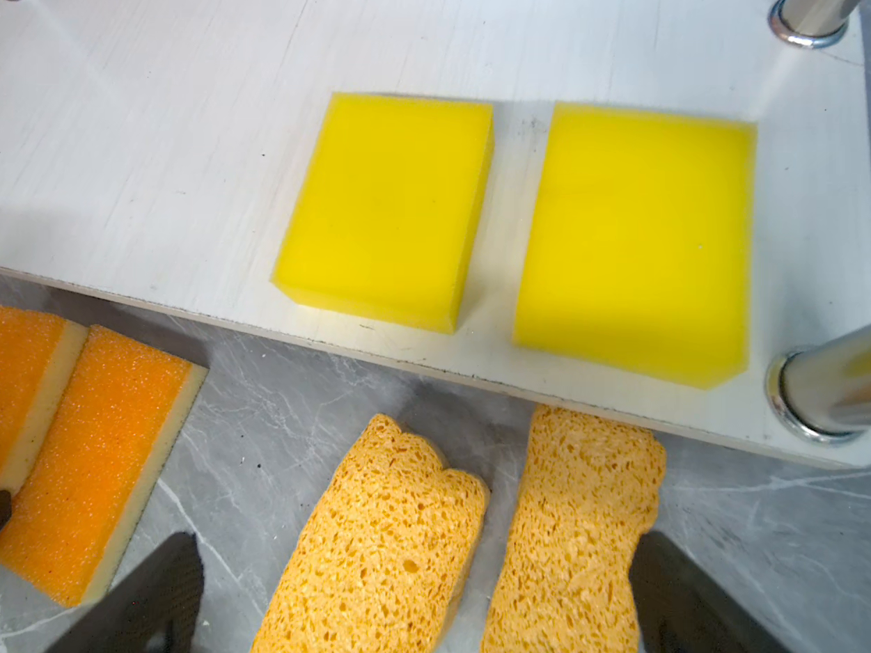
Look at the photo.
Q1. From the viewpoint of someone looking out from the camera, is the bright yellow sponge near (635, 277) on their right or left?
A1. right

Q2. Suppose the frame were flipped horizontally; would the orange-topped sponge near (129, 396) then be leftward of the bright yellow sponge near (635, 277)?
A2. no

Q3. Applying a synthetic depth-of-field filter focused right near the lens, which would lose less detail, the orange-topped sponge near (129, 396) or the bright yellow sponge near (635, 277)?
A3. the bright yellow sponge

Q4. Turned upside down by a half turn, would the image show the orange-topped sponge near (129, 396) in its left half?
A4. no

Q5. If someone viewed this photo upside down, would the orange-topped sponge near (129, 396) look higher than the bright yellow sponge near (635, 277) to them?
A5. yes

